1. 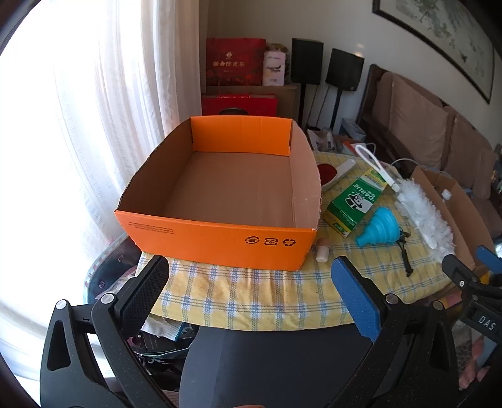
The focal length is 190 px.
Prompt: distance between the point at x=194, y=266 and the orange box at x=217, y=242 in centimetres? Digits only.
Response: 7.4

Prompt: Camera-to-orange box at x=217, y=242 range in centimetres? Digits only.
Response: 20.6

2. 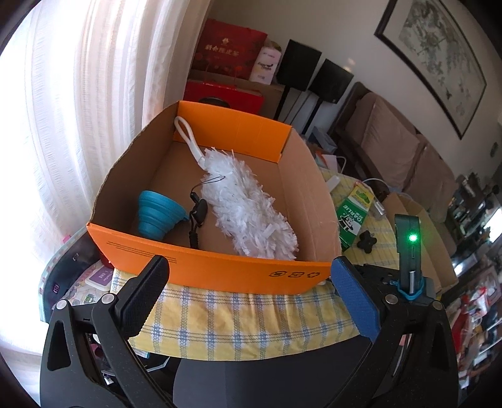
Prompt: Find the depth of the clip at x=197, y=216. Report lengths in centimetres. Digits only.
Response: 25.2

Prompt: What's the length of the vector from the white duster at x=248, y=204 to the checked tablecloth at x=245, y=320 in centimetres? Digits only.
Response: 13.7

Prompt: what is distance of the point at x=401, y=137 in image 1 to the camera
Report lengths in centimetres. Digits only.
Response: 75.1

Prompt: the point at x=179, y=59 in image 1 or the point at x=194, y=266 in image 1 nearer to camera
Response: point at x=194, y=266 in image 1

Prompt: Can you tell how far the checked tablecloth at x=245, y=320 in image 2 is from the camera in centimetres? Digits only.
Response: 19.0

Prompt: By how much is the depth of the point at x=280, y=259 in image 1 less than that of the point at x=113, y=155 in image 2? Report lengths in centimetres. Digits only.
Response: 11.5

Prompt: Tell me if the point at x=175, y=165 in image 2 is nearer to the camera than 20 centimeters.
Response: no

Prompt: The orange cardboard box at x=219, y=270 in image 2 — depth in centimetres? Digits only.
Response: 15.6

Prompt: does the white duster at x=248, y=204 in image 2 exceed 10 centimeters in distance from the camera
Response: yes

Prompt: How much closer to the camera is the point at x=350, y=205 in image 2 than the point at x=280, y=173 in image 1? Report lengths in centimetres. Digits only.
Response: 5.2

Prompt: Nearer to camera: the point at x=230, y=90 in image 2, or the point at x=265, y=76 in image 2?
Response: point at x=230, y=90 in image 2

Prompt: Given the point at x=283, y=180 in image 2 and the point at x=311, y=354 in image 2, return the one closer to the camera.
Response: point at x=311, y=354 in image 2

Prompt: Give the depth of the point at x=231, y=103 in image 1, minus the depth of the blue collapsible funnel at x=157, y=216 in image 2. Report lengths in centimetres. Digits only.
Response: 44.2

